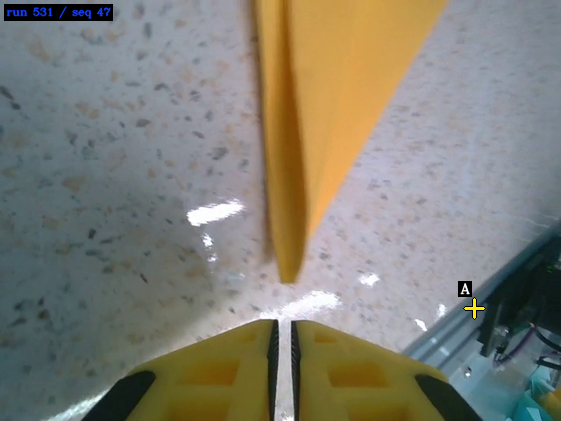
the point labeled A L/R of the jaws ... right
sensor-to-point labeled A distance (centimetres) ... 28
